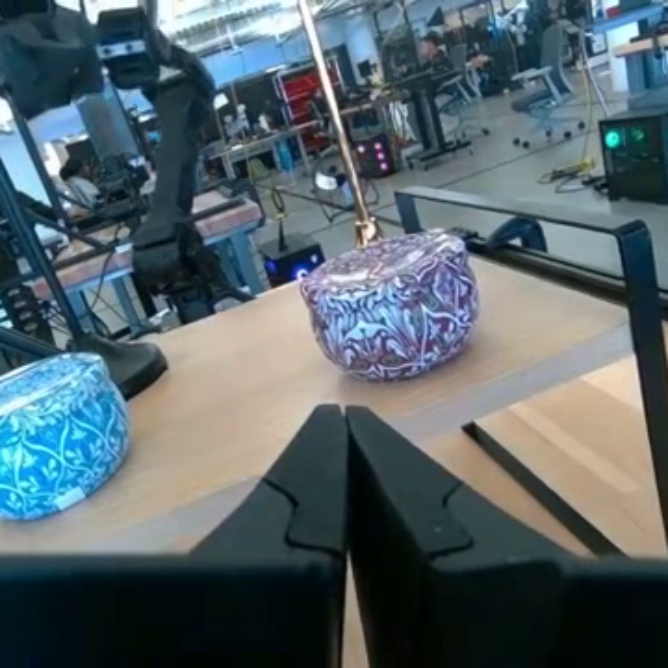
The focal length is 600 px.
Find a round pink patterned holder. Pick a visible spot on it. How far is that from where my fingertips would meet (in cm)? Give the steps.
Where the fingertips would meet: at (349, 433), depth ≈ 10.9 cm
Round pink patterned holder: at (390, 295), depth ≈ 19.4 cm
Forward = object depth - fingertip depth = 19.4 - 10.9 = 8.5 cm
Right of the fingertips ≈ 2.1 cm
Down from the fingertips ≈ -3.0 cm
Distance = √(forward² + right² + down²) = √(8.5² + 2.1² + (-3.0)²) = 9.3 cm
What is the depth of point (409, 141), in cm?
532.1
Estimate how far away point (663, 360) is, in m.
0.202
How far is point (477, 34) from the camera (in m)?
4.699
